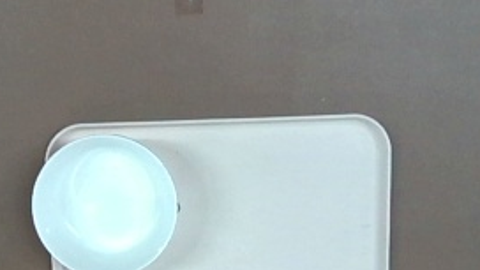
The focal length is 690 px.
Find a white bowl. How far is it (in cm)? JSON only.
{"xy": [103, 200], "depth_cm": 59.7}
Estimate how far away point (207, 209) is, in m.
0.617
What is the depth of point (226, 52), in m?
0.597
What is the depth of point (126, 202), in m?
0.597
